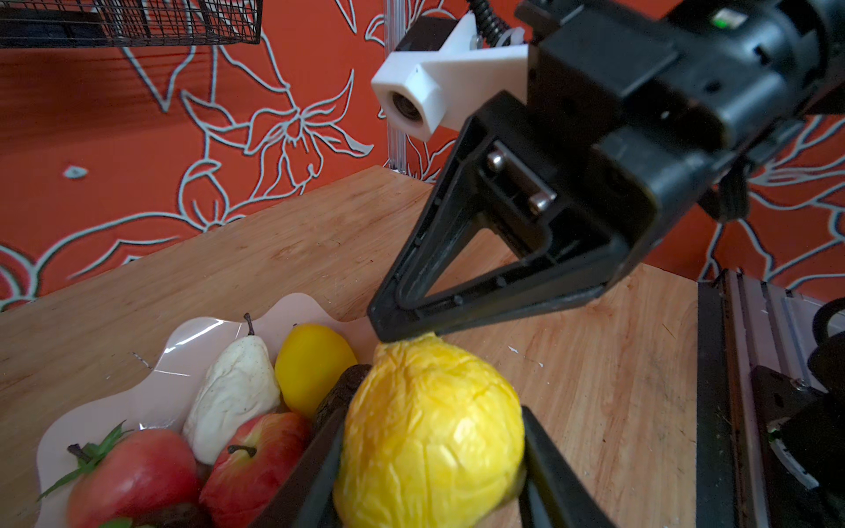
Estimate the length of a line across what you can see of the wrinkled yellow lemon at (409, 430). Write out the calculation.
Physical size: about 4.7 cm
Edge pixels: (344, 430), (524, 430)
Apparent size = 524 - 344 = 180 px
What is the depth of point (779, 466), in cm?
26.3
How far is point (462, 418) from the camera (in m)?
0.07
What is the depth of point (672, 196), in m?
0.06
